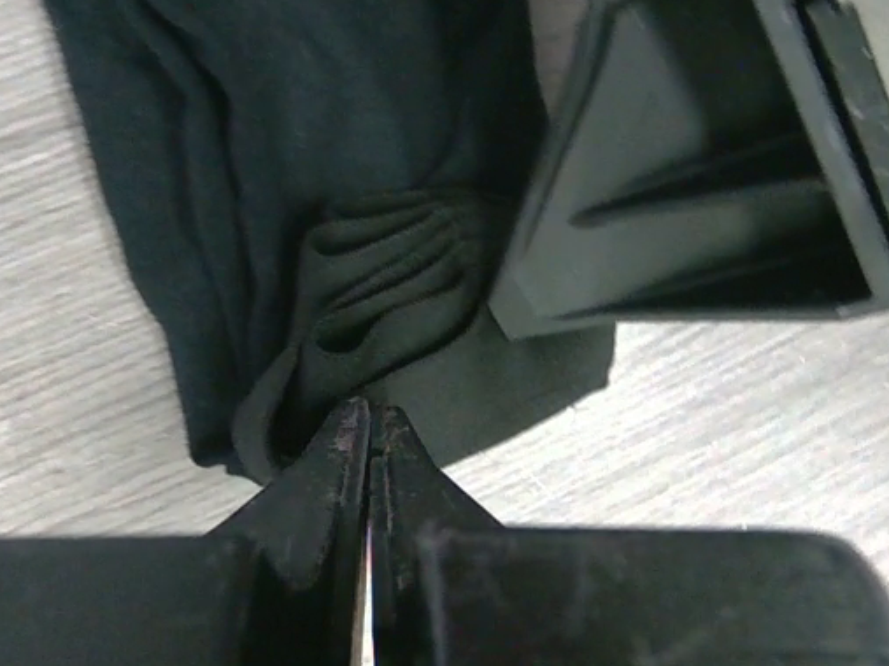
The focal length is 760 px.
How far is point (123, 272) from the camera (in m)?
0.172
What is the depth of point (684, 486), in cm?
21.9
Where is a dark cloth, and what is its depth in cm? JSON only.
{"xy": [293, 37], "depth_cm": 15.9}
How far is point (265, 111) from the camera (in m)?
0.164
